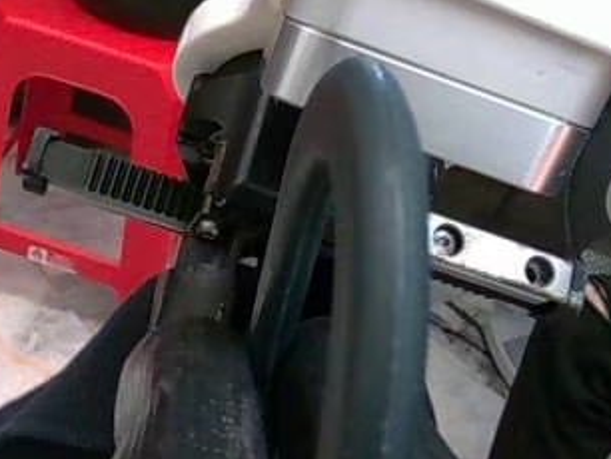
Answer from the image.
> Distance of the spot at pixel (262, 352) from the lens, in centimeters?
The depth is 7.8 cm.
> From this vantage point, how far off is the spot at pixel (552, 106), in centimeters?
About 9.8 cm from the camera.
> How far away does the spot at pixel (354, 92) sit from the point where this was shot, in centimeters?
Maybe 6.5 cm.
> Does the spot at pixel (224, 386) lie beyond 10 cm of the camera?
No
